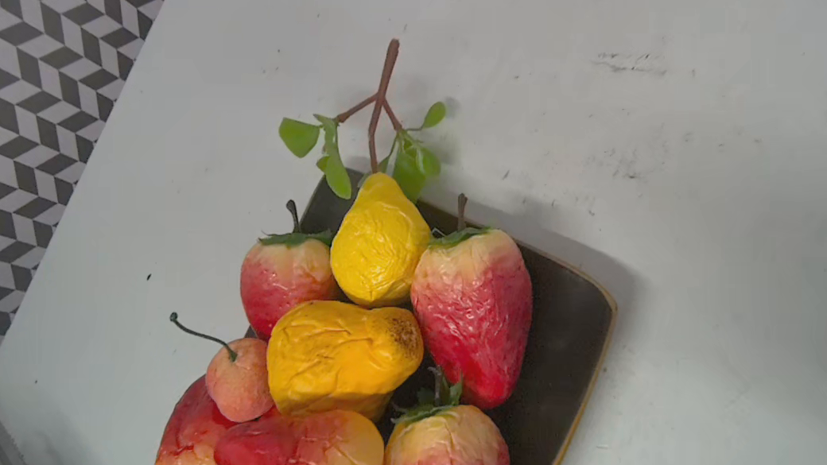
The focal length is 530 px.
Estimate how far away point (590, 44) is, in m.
0.317
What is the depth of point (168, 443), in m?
0.293
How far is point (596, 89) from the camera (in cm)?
30.7
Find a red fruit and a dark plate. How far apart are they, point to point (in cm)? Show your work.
Red fruit: pixel (472, 289), depth ≈ 24.7 cm
Dark plate: pixel (536, 418), depth ≈ 25.3 cm
Difference across the image ≈ 6.5 cm
Depth difference = 25.3 − 24.7 = 0.6 cm
Total distance = √(difference across the image² + depth difference²) = √(6.5² + 0.6²) = 6.5 cm
